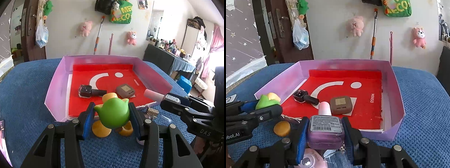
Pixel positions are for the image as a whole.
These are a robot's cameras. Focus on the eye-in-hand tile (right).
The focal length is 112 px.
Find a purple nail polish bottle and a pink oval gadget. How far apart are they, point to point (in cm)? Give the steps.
Purple nail polish bottle: pixel (325, 133), depth ≈ 9.6 cm
Pink oval gadget: pixel (309, 167), depth ≈ 13.3 cm
Offset across the image ≈ 7.4 cm
Depth offset = 13.3 - 9.6 = 3.7 cm
Total distance = √(offset across the image² + depth offset²) = √(7.4² + 3.7²) = 8.3 cm
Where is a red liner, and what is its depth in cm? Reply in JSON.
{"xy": [361, 83], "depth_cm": 32.7}
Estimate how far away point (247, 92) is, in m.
0.430
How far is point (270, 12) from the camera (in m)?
0.628
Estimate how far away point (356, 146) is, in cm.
7.2
